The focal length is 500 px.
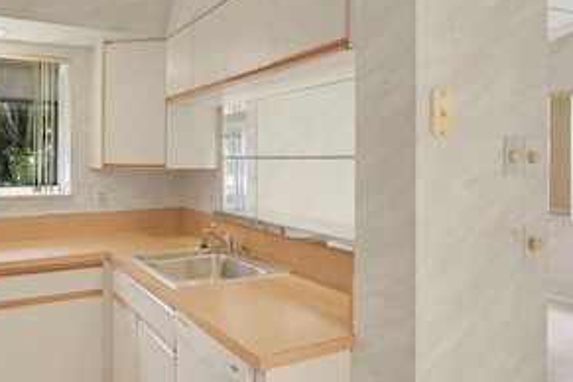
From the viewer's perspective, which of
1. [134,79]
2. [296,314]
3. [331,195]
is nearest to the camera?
[296,314]

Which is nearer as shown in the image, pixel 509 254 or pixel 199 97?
pixel 509 254

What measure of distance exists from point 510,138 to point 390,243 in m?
0.54

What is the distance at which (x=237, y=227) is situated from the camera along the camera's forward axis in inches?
112

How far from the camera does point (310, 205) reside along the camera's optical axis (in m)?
2.31

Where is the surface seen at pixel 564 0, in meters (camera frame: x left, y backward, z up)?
(-2.42, -4.27, 1.67)

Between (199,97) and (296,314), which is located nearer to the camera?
(296,314)

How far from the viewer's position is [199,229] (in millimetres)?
3329

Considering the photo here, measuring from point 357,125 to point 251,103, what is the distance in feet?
4.39

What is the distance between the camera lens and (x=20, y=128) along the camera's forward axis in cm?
328

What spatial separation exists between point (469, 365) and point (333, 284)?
69 cm

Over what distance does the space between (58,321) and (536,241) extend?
2282mm

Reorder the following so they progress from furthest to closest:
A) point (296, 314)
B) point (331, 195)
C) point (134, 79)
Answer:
1. point (134, 79)
2. point (331, 195)
3. point (296, 314)

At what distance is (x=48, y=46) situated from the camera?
3.24m

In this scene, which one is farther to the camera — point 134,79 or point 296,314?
point 134,79

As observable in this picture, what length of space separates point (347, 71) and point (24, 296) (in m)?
1.94

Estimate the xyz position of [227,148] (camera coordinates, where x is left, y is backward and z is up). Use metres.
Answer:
(0.36, -3.04, 0.27)

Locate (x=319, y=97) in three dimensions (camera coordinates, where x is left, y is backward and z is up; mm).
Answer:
(-150, -2219, 425)

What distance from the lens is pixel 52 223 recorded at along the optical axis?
3.28m

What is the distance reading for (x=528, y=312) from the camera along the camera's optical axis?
1655mm

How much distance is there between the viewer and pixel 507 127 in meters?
1.55

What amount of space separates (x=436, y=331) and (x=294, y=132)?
1261mm

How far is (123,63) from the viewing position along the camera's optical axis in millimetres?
3062
